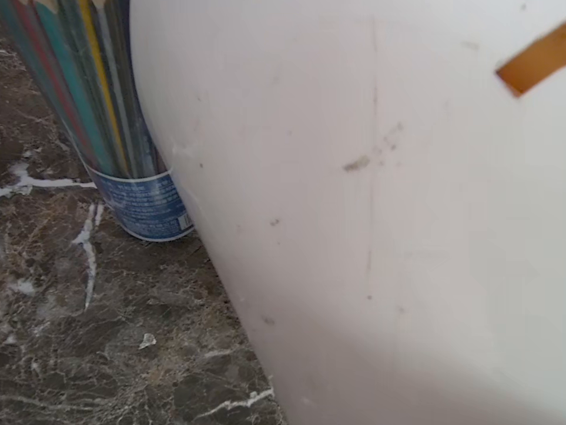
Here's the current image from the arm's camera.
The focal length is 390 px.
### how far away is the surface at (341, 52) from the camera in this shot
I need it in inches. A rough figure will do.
4 inches

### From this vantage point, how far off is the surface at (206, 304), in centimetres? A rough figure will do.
29 centimetres

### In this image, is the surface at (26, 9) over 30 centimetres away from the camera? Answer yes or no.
no

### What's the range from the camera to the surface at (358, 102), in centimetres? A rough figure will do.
9 centimetres

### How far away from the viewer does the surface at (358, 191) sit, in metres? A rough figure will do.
0.09 metres

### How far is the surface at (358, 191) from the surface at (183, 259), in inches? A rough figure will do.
9 inches

